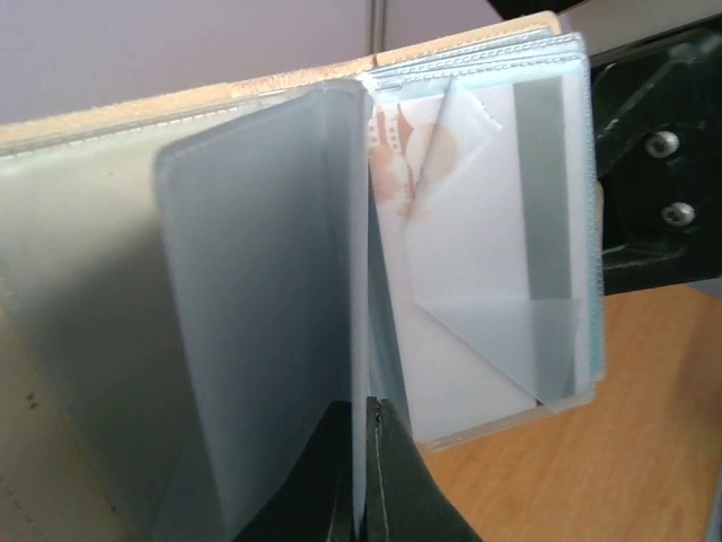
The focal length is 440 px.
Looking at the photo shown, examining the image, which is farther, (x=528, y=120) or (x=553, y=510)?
(x=553, y=510)

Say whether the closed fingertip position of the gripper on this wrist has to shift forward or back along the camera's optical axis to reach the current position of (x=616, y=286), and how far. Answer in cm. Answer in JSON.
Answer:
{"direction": "forward", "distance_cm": 3.1}

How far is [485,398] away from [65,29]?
0.572 m

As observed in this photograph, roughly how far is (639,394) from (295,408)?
1.750ft

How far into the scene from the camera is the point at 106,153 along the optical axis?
10.7 centimetres

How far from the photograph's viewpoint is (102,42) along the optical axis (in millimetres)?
499

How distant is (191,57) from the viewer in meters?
0.588

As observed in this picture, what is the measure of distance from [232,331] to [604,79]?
0.387ft

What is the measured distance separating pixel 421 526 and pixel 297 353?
0.065 meters

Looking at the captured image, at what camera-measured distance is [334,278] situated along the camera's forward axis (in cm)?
11.3

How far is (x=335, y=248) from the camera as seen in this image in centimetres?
11.0

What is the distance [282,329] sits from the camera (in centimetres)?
10.9

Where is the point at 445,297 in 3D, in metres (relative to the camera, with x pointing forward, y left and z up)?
(0.108, -0.021, -0.007)

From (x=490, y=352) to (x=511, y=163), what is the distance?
4.7 centimetres

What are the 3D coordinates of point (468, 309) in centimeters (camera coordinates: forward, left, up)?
(10.9, -2.8, -1.0)

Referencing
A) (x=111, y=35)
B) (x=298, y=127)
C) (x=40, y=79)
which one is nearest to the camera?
(x=298, y=127)

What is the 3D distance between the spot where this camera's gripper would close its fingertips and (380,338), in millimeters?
22

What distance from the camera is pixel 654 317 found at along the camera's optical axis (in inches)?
23.65

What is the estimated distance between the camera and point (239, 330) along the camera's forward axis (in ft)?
0.334

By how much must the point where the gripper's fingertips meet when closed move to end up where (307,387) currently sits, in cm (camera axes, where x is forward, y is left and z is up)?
(2.0, 1.4, 0.2)

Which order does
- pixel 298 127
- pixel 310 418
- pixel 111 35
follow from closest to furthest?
pixel 298 127 → pixel 310 418 → pixel 111 35

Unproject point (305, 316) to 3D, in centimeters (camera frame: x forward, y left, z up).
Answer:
(11.1, 1.3, -1.2)

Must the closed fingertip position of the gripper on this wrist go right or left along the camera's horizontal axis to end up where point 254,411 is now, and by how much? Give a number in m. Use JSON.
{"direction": "left", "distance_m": 0.026}

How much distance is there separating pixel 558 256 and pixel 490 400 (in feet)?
0.137

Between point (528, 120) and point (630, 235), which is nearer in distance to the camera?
point (528, 120)

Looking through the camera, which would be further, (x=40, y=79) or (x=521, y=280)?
(x=40, y=79)

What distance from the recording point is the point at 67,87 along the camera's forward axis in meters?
0.492
